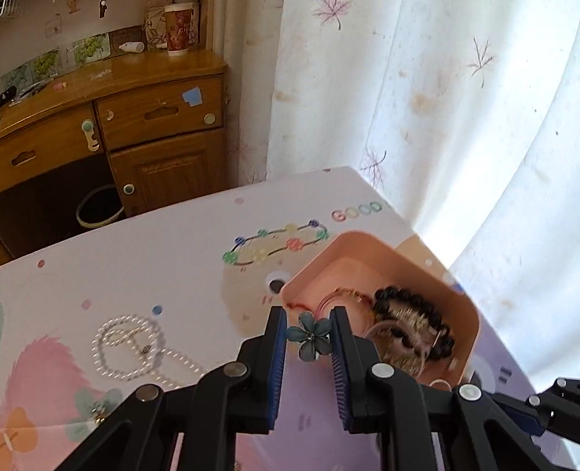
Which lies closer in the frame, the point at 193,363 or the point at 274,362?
the point at 274,362

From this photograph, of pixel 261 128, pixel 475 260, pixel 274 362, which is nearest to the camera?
pixel 274 362

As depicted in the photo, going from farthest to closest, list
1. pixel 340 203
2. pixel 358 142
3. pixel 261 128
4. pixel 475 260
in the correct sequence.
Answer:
pixel 261 128, pixel 358 142, pixel 340 203, pixel 475 260

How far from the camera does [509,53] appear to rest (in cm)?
20.3

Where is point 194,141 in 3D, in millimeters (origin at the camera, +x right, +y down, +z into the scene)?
(-264, -261, 736)

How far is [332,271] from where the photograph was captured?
0.312m

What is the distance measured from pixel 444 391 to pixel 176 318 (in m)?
0.251

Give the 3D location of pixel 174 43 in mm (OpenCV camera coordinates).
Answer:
(-348, -572, 664)

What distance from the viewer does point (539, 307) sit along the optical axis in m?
0.212

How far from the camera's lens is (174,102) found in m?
0.627

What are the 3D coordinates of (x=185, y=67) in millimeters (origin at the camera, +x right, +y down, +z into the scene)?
(-266, -422, 601)

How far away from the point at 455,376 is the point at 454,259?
0.579ft

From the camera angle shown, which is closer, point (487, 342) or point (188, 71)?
point (487, 342)

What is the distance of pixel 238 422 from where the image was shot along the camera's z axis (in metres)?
0.064

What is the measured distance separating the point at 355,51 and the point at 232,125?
1.536ft

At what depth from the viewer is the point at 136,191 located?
0.751 metres

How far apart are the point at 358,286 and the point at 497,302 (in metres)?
0.172

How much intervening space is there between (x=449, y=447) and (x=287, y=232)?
12.07 inches

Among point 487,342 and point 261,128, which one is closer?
point 487,342

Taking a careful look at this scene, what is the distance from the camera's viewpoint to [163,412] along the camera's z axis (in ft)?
0.206

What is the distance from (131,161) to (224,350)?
0.652 meters

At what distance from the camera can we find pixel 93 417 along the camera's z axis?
0.575 ft

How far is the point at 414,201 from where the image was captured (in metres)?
0.360
